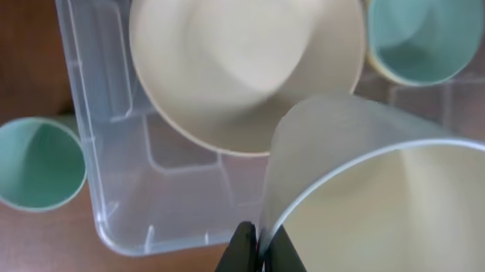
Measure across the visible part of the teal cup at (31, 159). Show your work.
True size ≈ 7.7 cm
Edge pixels: (24, 117), (40, 211)
Apparent size = √((40 − 24)² + (211 − 117)²) = 95 px
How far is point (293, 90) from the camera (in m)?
0.34
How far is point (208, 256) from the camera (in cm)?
38.9
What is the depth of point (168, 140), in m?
0.36
